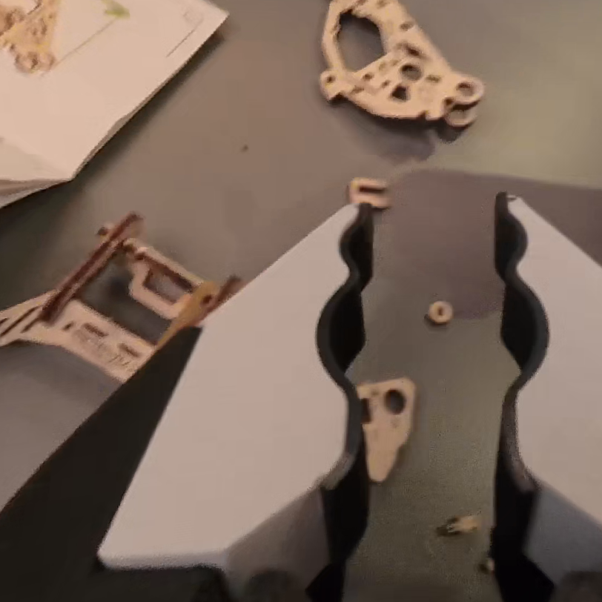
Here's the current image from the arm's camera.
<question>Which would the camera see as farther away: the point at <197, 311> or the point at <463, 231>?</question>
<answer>The point at <463, 231></answer>
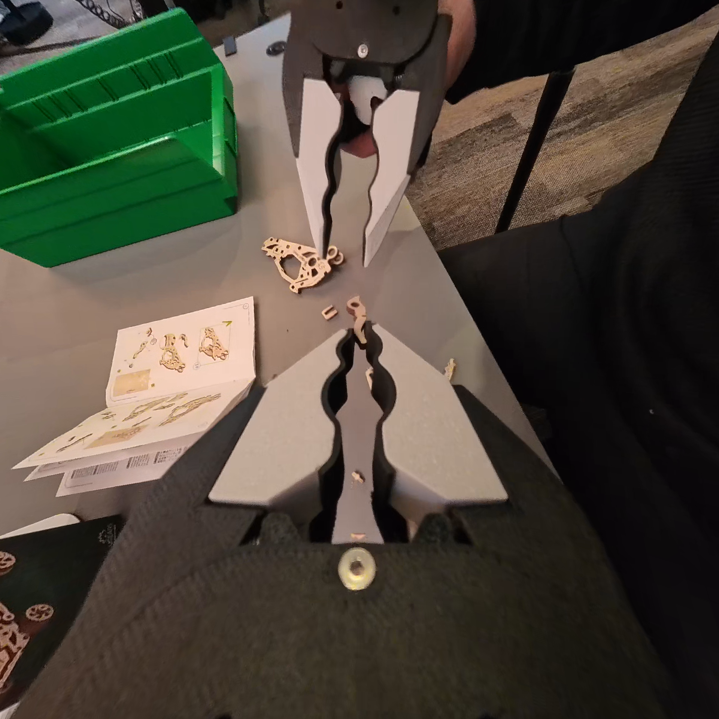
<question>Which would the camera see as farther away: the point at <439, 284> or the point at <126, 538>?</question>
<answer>The point at <439, 284></answer>
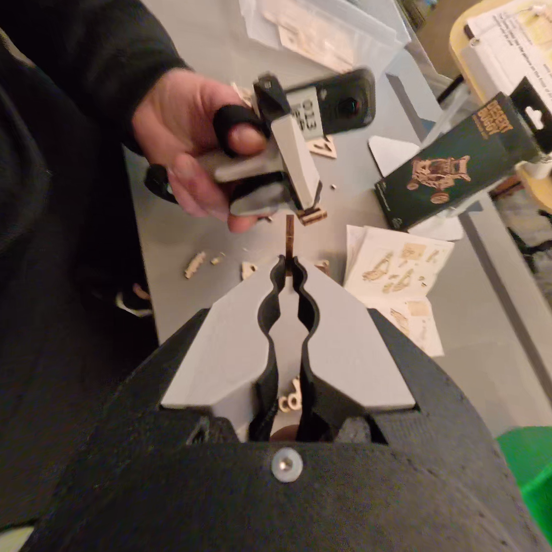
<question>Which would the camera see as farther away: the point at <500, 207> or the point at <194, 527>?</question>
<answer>The point at <500, 207></answer>
